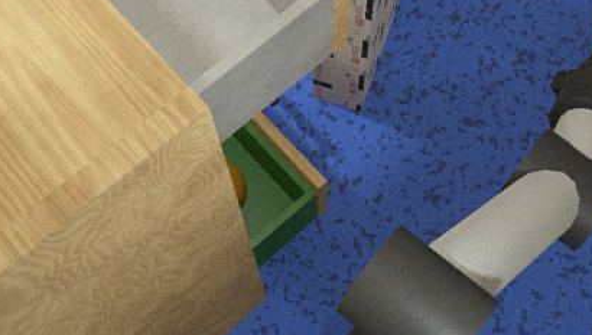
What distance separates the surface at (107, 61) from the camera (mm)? Roughly 434 millimeters.
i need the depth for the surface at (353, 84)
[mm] Roughly 907 millimeters.
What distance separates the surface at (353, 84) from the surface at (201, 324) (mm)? Roughly 309 millimeters.
